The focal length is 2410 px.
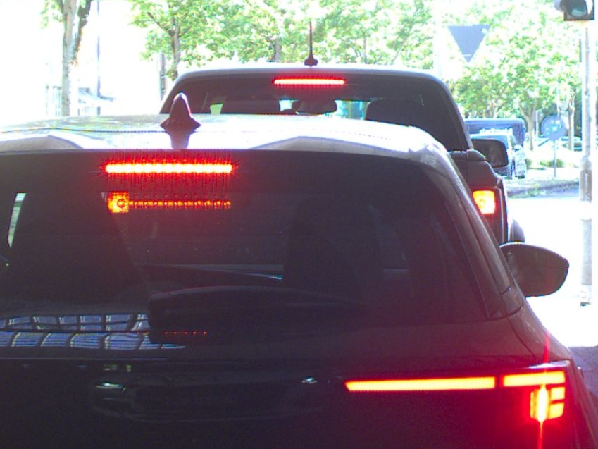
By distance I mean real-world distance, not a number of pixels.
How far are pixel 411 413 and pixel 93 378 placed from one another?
1.90ft

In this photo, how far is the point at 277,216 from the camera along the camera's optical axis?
4735 millimetres

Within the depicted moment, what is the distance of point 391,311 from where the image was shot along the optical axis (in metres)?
4.63

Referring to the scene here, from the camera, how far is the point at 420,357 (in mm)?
4469

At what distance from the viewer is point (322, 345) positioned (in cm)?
439

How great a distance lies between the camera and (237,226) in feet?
15.6

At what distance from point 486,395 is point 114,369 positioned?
675mm

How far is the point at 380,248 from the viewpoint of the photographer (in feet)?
15.5

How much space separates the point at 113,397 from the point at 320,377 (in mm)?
373

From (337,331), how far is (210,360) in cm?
24

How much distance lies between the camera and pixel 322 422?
14.1ft

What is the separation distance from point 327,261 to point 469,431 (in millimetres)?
634

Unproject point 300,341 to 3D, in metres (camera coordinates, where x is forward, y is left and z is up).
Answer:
(4.45, 0.00, -0.21)

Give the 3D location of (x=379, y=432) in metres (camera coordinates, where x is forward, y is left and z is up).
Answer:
(4.29, -0.14, -0.37)

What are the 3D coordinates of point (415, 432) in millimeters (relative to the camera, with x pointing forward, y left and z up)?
(4350, -209, -371)

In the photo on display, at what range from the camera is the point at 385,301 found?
444 cm

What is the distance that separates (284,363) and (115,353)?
0.32 meters

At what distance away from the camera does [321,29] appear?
3102 inches

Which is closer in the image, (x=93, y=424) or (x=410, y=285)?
(x=93, y=424)
